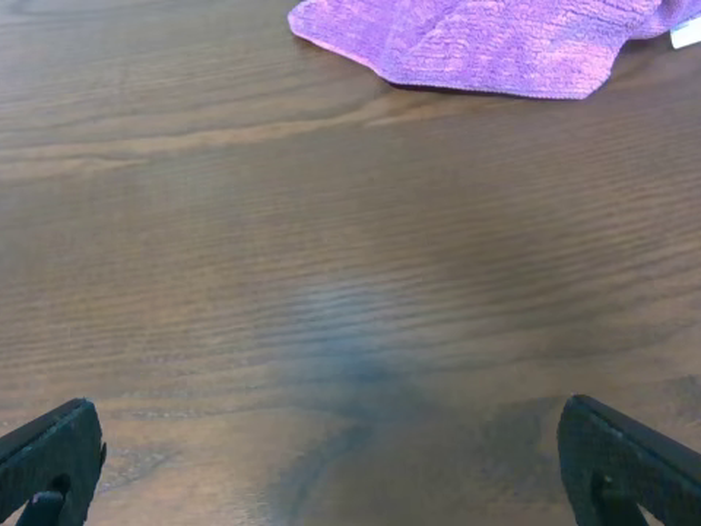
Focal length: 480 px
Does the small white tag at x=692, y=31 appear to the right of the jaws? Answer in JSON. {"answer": true}
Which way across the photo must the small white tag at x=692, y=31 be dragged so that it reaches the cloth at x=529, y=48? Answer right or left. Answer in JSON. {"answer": "left"}
